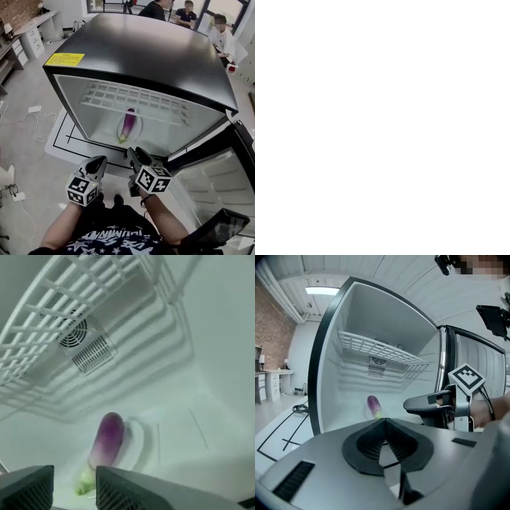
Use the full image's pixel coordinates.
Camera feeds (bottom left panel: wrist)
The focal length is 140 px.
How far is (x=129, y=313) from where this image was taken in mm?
257

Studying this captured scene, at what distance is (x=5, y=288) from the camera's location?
0.17m

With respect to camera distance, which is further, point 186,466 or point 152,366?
point 152,366

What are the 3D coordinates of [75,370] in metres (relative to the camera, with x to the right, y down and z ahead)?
(-0.118, -0.030, 0.304)

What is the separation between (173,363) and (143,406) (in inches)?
4.19

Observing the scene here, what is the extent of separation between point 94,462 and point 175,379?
213 mm

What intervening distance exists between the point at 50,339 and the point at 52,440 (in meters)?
0.23

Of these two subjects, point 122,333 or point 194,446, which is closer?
point 194,446

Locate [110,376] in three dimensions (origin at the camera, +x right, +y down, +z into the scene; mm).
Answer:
(-36, -14, 300)

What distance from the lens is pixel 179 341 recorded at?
261 millimetres

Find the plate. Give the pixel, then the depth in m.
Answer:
[139, 439], 0.247 m

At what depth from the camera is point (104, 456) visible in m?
0.19

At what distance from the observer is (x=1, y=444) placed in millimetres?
164

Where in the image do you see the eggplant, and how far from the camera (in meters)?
(108, 437), 0.218 meters

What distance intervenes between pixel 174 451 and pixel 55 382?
0.30m

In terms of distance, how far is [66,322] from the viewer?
0.22 metres

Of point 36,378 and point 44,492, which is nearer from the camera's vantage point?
point 44,492

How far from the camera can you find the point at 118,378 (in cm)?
30.0

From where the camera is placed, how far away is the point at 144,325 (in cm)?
26.1
